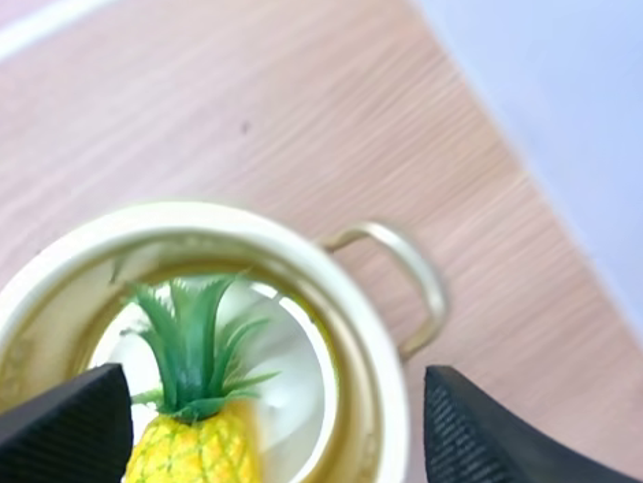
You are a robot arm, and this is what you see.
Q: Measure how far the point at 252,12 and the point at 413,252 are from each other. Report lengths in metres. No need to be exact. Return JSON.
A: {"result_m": 0.16}
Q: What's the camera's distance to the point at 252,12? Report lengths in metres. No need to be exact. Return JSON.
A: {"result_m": 0.30}
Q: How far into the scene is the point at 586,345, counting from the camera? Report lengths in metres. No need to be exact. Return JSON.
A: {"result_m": 0.28}
